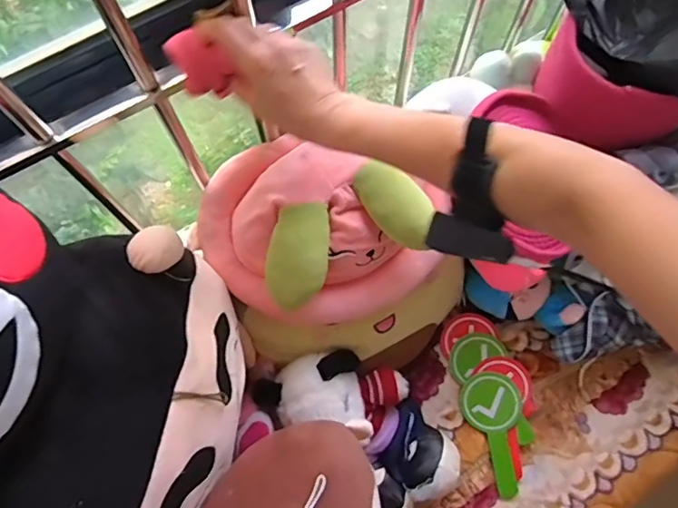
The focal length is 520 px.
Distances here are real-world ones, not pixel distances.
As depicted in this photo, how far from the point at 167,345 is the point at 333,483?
0.219 metres

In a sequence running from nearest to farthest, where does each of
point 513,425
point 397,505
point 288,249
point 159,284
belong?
point 159,284, point 288,249, point 397,505, point 513,425

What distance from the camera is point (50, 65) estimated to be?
479mm

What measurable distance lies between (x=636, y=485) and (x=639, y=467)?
31 millimetres

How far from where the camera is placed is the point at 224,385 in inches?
22.72

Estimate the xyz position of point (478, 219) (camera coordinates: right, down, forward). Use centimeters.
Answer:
(11.5, -2.8, 42.9)

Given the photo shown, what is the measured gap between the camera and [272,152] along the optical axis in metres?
0.700

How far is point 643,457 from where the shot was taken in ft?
2.924

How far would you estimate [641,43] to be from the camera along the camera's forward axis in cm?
68.0

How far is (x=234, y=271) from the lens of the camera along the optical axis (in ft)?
2.298

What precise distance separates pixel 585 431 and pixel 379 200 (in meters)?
0.589

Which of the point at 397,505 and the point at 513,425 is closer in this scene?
the point at 397,505

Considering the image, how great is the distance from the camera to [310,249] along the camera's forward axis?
2.066 feet

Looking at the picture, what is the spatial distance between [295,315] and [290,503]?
27.5 cm

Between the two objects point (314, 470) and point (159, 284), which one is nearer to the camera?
point (314, 470)

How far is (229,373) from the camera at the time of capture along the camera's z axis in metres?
0.606

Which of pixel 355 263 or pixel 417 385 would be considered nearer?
pixel 355 263

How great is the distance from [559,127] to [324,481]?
598 mm

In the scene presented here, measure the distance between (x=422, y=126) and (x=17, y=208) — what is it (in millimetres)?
359

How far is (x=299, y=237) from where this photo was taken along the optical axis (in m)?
0.623

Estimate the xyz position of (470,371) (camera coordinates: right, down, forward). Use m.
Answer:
(0.226, 0.202, 0.895)

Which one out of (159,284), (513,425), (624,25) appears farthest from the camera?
(513,425)

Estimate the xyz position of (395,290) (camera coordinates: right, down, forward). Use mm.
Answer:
(82, 54, 761)
